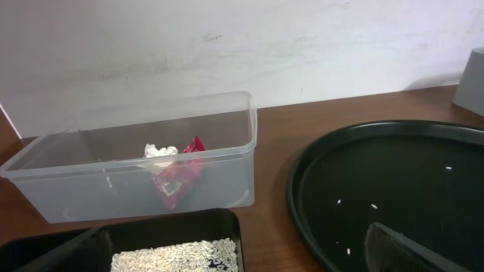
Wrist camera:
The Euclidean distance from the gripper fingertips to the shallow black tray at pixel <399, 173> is 34.5 centimeters.
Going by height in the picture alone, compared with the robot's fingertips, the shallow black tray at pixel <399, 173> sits higher.
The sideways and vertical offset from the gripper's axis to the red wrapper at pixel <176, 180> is 7.5 centimeters to the left and 10.1 centimeters down.
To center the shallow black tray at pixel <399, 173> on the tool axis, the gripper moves 22.0 centimeters to the right and 12.1 centimeters down.
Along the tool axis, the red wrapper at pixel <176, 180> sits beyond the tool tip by 18.8 centimeters.
